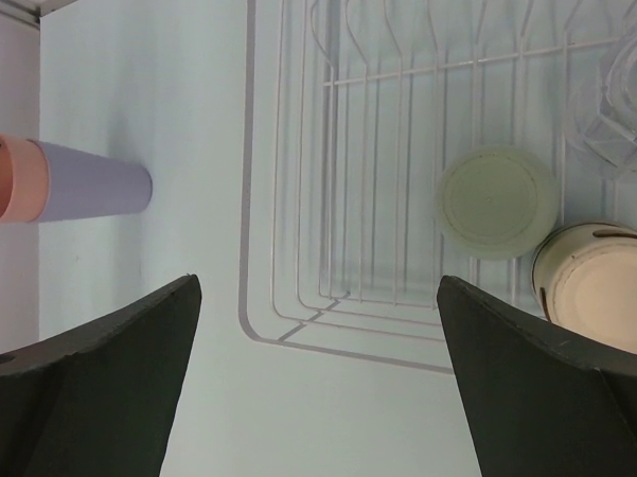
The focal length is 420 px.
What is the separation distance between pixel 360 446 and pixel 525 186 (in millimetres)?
287

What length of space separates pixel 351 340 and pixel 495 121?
0.732 ft

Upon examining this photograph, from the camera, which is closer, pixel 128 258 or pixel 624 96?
pixel 624 96

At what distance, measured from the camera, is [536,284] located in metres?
0.26

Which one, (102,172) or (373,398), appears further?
(102,172)

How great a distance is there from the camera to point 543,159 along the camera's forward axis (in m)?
0.30

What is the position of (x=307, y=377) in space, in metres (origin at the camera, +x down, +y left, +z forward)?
(0.136, 0.010, 0.405)

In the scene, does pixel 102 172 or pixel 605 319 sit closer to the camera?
pixel 605 319

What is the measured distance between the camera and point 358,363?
37.8 centimetres

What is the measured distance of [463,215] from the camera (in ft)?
0.69

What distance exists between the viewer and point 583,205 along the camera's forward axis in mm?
292

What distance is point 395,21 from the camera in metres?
0.36

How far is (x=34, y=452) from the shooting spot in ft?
0.22

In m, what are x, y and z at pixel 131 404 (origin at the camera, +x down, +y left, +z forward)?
(0.040, 0.045, 0.099)

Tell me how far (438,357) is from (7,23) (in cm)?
81.6

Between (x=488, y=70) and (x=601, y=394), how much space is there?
31.8 cm

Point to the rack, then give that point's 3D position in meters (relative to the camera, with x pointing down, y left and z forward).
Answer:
[297, 193], at (-0.044, 0.021, 0.407)

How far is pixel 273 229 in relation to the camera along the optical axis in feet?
1.38
